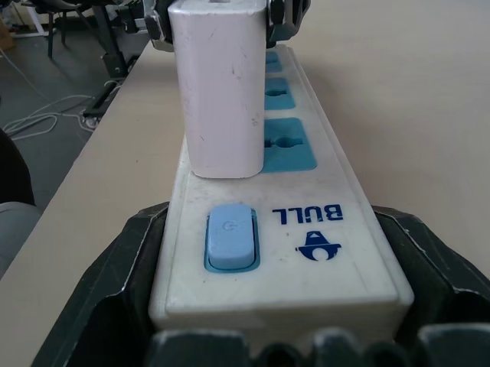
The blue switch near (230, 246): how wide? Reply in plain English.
The blue switch near (230, 246) has a width of 1.1 cm.
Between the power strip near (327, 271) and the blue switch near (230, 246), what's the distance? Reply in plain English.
The distance of the power strip near (327, 271) from the blue switch near (230, 246) is about 2.2 cm.
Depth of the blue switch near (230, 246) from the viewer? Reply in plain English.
The camera is separated from the blue switch near (230, 246) by 6.7 cm.
